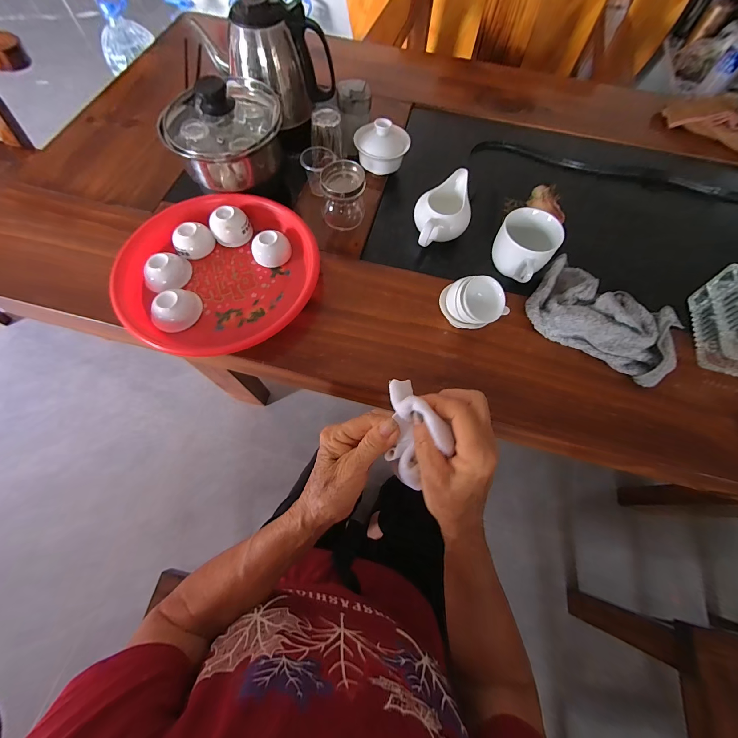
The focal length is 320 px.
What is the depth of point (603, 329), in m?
0.38
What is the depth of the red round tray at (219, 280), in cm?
42.5
